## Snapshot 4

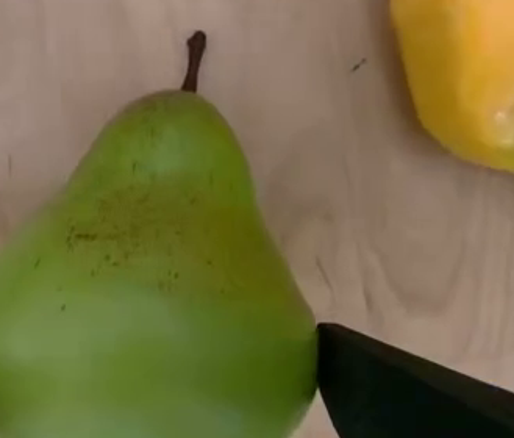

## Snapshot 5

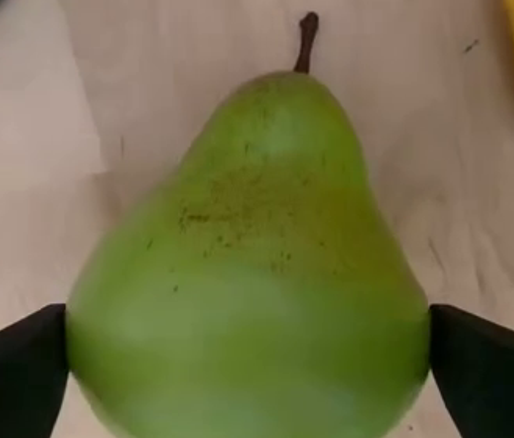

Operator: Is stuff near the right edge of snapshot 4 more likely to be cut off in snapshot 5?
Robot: yes
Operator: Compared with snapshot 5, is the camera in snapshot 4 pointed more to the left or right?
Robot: right
